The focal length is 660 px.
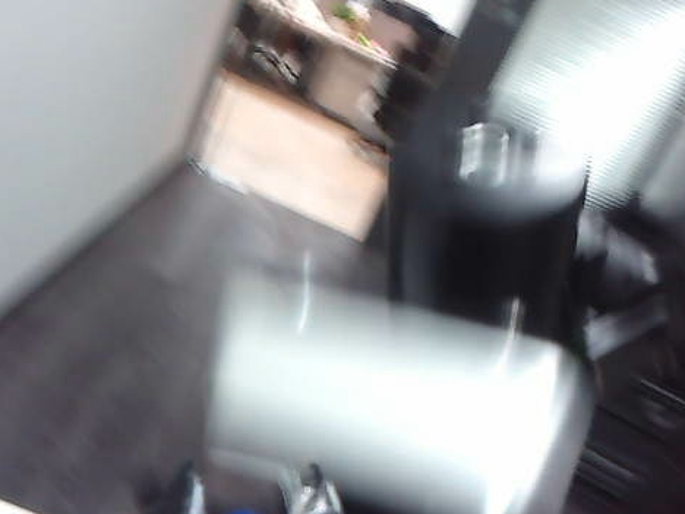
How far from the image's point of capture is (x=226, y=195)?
3.450 meters

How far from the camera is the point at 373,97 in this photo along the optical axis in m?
3.356

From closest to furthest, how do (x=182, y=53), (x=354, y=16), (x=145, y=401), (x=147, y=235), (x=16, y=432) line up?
(x=16, y=432) < (x=145, y=401) < (x=182, y=53) < (x=147, y=235) < (x=354, y=16)

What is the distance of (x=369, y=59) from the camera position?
10.842 ft

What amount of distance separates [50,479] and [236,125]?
235.8cm

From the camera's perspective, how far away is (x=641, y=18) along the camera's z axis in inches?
81.61

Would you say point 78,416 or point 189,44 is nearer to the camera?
point 78,416

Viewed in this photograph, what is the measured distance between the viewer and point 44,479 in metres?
1.501

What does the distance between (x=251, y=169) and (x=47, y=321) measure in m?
1.804

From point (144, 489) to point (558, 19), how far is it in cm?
181.9

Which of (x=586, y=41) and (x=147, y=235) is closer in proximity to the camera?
(x=586, y=41)

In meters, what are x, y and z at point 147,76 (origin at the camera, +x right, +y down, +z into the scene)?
(-0.600, -0.554, 1.998)

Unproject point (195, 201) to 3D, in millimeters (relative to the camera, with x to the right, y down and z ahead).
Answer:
(-722, -273, 3221)

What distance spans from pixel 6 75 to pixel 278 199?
239.3 centimetres

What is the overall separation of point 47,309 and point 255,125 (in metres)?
1.795

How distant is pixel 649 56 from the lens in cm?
209.9

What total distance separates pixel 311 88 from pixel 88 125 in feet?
5.934

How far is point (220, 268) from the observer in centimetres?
273.9

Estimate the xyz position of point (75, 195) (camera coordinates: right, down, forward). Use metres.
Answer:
(-0.787, -0.181, 1.924)

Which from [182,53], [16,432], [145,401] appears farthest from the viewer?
[182,53]

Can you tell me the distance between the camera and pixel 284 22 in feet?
10.907

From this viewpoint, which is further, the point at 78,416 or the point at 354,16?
the point at 354,16

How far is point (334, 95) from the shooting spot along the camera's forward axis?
339.5cm
